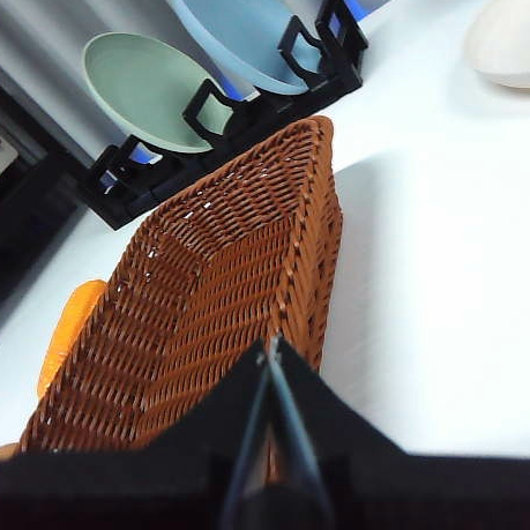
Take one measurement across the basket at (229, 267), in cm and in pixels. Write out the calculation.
True span ≈ 22.8 cm
Opposite edges: (35, 412), (340, 223)
Span in pixels = sqrt((340 - 35)^2 + (412 - 223)^2) = 359 px
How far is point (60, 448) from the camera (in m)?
0.309
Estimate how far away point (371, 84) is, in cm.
53.9
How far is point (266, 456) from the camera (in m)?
0.116
